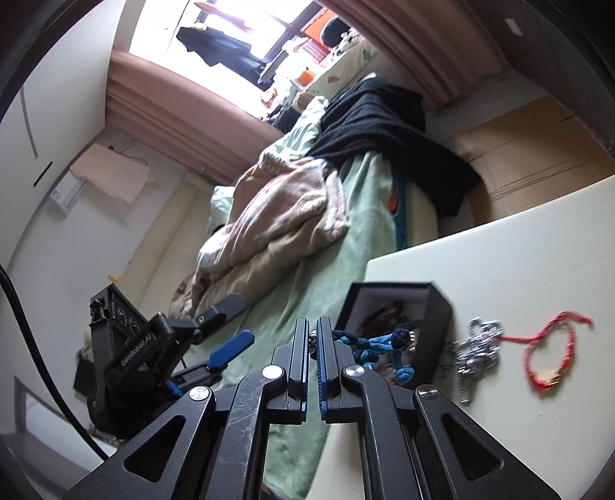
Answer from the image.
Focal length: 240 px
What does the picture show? A robot gripper works near a box of jewelry on a white table in a bedroom.
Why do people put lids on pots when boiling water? A lid traps heat, so the water boils faster.
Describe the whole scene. A black gripper reaches toward a small open dark box on a white table, with a blue braided cord near its tips and a silver chain and red string bracelet nearby. Another robot arm is at the left. Behind the table is a bed with green bedding, blankets and dark clothing, beside pink curtains and a bright window.
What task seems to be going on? Handling jewelry at a small box
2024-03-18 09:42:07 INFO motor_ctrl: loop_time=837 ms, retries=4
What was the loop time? 837 ms
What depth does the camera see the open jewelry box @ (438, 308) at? 18.1 cm
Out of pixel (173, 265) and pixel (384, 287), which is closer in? Pixel (384, 287)
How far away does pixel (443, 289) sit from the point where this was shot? 22.1 cm
